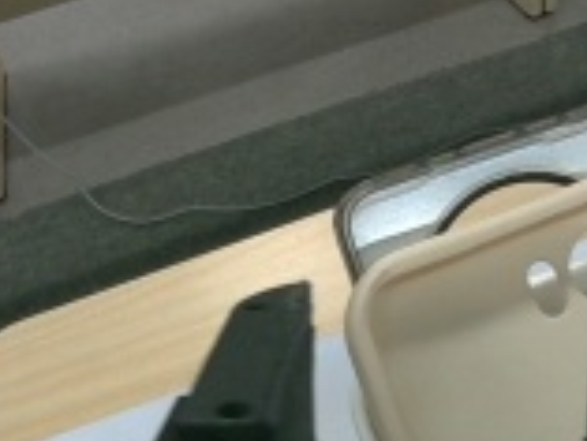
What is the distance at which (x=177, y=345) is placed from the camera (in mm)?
364

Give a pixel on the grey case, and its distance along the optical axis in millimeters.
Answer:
(495, 170), 175 millimeters

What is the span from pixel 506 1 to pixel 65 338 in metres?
1.671

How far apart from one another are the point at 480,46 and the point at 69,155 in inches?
35.55

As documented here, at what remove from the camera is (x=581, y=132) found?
17.7cm

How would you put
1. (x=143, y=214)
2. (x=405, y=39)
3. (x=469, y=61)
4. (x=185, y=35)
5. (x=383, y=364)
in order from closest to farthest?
(x=383, y=364) < (x=143, y=214) < (x=469, y=61) < (x=405, y=39) < (x=185, y=35)

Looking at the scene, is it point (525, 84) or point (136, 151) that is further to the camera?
point (136, 151)

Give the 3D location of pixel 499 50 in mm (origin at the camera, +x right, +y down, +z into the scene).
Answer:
(436, -357, 1706)

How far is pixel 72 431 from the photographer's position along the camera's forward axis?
1.035 ft

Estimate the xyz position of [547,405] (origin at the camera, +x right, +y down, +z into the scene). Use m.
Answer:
(0.056, 0.040, 0.170)

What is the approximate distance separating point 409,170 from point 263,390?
0.104 meters

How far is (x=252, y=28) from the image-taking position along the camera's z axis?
2044 mm

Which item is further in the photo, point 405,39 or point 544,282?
point 405,39

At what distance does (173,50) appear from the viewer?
204.8cm

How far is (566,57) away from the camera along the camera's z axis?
1.623 metres

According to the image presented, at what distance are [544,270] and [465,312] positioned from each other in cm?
2.1

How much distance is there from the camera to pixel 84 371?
1.206 feet

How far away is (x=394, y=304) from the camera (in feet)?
0.542
